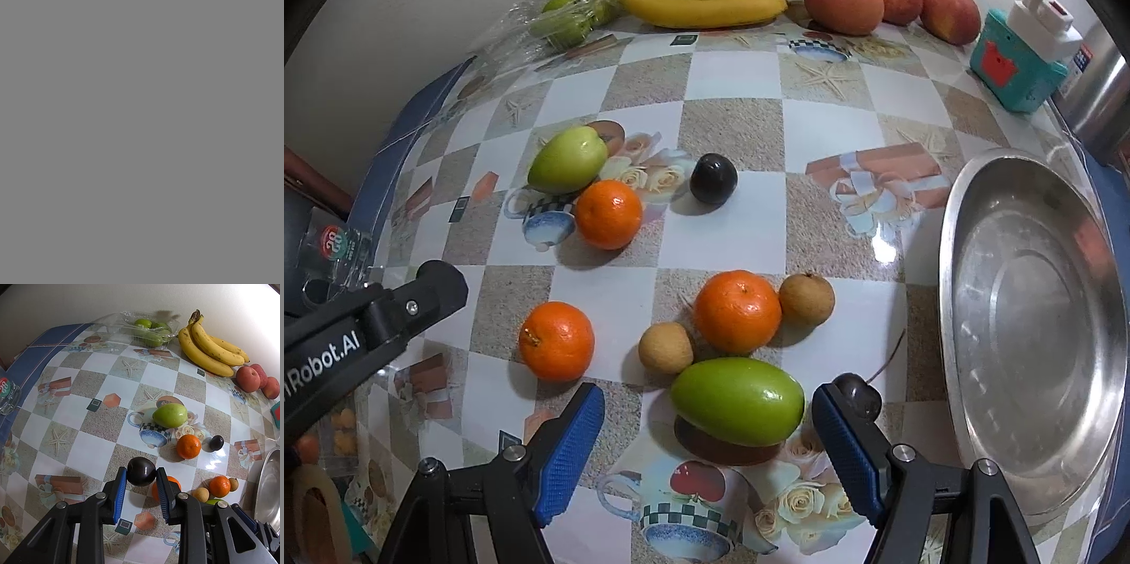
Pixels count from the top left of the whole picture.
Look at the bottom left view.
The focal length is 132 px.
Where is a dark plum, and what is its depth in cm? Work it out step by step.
Location: (141, 470)
Edges: (141, 456), (141, 486)
Size in the image = 486 - 456 = 30 px
Actual size ≈ 2.8 cm
Depth = focal length · actual size / size in the image = 132 · 2.8 / 30 = 12.3 cm
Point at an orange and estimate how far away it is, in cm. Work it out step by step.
Location: (189, 446)
Edges: (188, 433), (188, 459)
Size in the image = 459 - 433 = 26 px
Actual size ≈ 3.7 cm
Depth = focal length · actual size / size in the image = 132 · 3.7 / 26 = 18.8 cm
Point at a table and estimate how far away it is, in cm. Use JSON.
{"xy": [99, 422], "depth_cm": 21.1}
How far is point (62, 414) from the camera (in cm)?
21.1
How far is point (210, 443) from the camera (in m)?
0.20
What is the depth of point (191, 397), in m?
0.24
